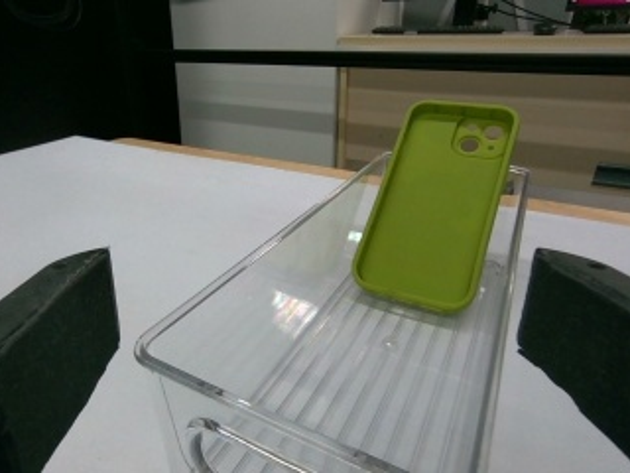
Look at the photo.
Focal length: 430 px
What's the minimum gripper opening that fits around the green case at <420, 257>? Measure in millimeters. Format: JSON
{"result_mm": 73}
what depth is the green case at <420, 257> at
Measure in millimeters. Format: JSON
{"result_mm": 271}
